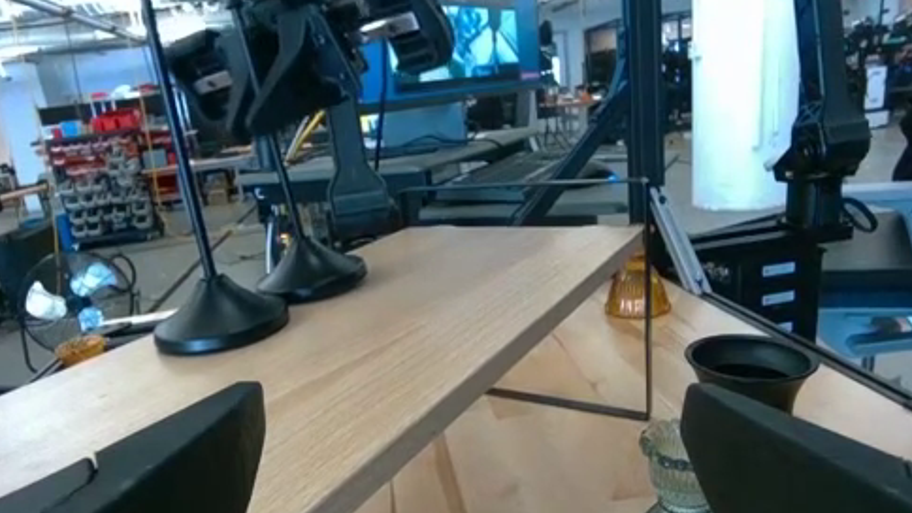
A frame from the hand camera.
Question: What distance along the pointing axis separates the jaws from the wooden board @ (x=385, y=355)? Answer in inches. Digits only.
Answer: 5.4

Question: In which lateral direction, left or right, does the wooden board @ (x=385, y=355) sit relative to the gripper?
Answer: left

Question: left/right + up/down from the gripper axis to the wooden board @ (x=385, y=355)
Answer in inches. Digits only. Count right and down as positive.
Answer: -1.0, 2.1

